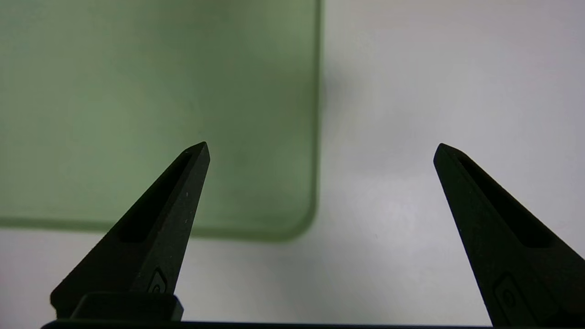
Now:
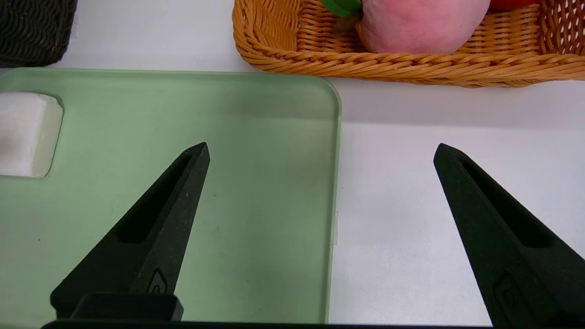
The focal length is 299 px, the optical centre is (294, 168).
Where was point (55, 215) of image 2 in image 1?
[6, 101]
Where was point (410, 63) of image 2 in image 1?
out of view
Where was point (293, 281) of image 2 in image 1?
[283, 152]
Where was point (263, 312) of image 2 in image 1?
[254, 184]
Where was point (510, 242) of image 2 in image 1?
on the gripper
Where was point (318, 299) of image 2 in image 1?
[311, 168]
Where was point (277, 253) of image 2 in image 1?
[264, 124]
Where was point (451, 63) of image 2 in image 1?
out of view
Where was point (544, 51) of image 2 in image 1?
out of view
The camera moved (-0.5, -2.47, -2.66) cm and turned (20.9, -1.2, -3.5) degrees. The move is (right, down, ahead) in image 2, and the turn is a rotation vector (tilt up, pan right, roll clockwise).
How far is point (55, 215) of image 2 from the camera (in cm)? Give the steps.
Same point in image 1: (6, 101)
Lens distortion: small
With the camera's turn undone = (6, 101) rotated by (-20.9, 1.2, 3.5) degrees = (26, 195)
Parallax in x = 26 - 55 = -29 px
Pixels from centre = 26 - 294 = -268 px
Depth = (focal length * move right - pixels from centre * move ahead) / parallax = (299 * (-0.5) - (-268) * (-2.66)) / (-29) = (-149.5 - 712.88) / (-29) = -862.38 / (-29) = 29.7 cm
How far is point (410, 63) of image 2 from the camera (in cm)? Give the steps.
Same point in image 1: out of view, so can't triangulate
Estimated depth ~ 20.6 cm
